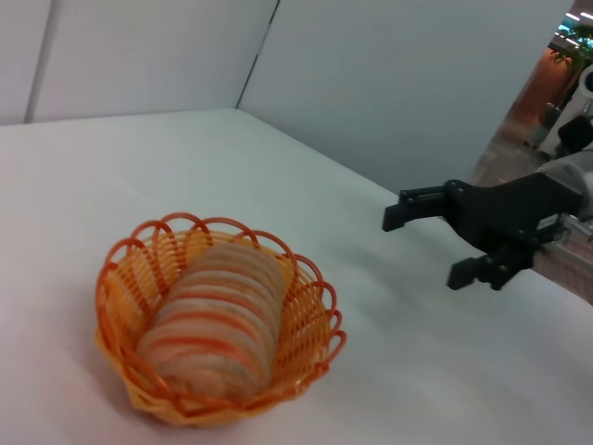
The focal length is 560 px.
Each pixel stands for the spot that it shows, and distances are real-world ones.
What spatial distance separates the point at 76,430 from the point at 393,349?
9.74 inches

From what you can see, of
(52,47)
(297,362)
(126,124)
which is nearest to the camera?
(297,362)

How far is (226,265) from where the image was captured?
1.121 feet

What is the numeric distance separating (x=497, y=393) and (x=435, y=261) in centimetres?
21.5

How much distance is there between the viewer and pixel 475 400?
1.372ft

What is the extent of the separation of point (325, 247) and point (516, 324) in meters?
0.211

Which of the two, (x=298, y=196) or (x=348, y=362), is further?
(x=298, y=196)

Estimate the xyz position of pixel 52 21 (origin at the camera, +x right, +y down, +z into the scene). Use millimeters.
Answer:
(-199, -171, 478)

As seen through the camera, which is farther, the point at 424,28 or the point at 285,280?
the point at 424,28

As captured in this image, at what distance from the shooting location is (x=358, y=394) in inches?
14.40

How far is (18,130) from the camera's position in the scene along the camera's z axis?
0.496 meters

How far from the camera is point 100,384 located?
28.6 centimetres

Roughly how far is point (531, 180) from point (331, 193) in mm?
261

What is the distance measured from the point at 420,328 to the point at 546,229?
0.128 metres

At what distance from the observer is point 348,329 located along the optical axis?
430mm

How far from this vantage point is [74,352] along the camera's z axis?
29.7cm

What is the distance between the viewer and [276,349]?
33.3 cm

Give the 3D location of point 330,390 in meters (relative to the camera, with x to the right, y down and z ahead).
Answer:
(0.025, 0.104, 0.357)

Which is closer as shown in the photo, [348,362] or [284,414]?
[284,414]

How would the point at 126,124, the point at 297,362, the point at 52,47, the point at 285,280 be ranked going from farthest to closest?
the point at 126,124 > the point at 52,47 > the point at 285,280 > the point at 297,362

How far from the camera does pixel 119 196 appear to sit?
46.8cm

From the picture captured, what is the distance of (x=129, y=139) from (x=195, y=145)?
0.088 metres

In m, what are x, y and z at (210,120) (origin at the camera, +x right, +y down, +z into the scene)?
(-0.107, -0.141, 0.759)
